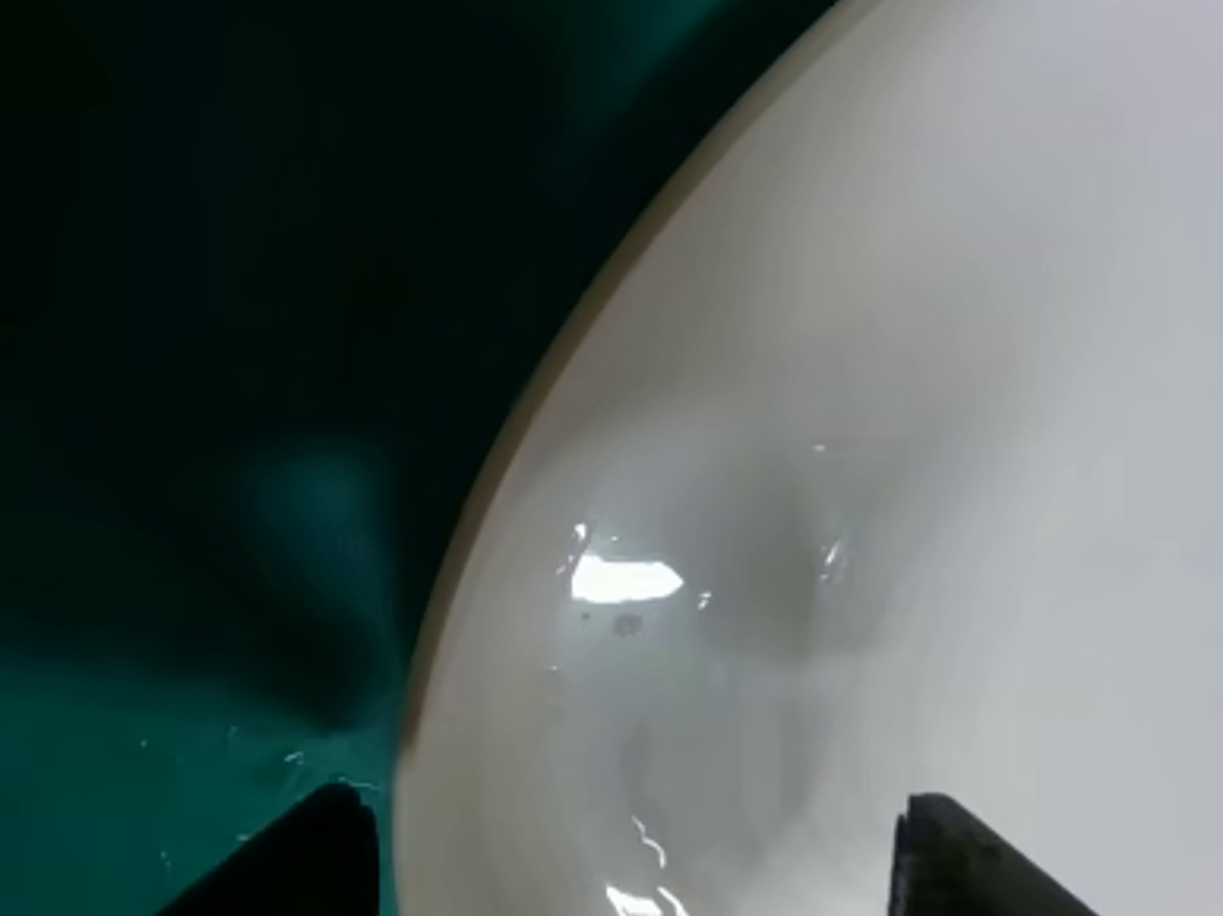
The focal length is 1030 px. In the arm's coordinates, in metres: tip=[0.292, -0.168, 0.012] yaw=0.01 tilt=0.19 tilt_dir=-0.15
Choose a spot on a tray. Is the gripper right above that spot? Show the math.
Tray: at (36, 380)
Going straight down, the gripper lands at: (601, 735)
Error right in the image ≈ -0.045 m
Error up in the image ≈ 0.042 m
Image right, in the arm's axes = (cos(yaw), sin(yaw)) = (cos(0.01), sin(0.01)) = (1.000, 0.010)
Image up, in the arm's axes = (-sin(yaw), cos(yaw)) = (-0.010, 1.000)
Move = error right × image right + error up × image up = -0.045 × (1.000, 0.010) + 0.042 × (-0.010, 1.000) = (-0.045, 0.042) m
New position = tip + move = (0.292, -0.168) + (-0.045, 0.042) = (0.247, -0.126) m
Length of the move = √((-0.045)² + 0.042²) = 0.062 m
Lined up (within 0.02 m)? 0.062 ≥ 0.02, so no
